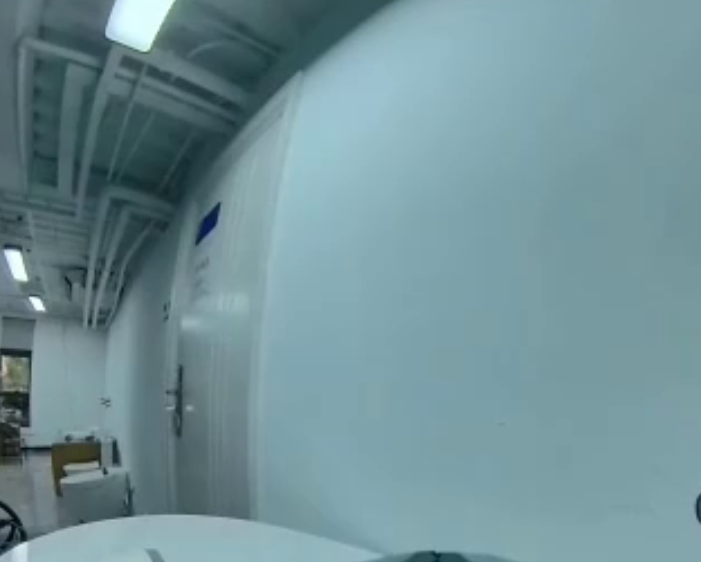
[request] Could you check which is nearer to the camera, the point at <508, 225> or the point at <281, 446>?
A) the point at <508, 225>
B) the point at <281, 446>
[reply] A) the point at <508, 225>
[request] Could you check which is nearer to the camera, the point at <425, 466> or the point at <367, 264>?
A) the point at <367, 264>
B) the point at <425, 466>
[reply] B) the point at <425, 466>
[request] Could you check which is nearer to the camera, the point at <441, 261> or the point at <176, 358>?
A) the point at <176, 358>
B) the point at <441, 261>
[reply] B) the point at <441, 261>
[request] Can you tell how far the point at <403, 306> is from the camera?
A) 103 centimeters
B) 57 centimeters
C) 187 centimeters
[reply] B) 57 centimeters
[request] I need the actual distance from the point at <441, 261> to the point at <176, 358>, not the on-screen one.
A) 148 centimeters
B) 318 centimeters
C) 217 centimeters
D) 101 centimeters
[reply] A) 148 centimeters
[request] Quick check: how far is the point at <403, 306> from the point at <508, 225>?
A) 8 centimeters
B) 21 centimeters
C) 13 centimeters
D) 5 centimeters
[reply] B) 21 centimeters
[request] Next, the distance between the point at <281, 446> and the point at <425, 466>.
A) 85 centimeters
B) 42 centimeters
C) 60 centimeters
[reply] B) 42 centimeters
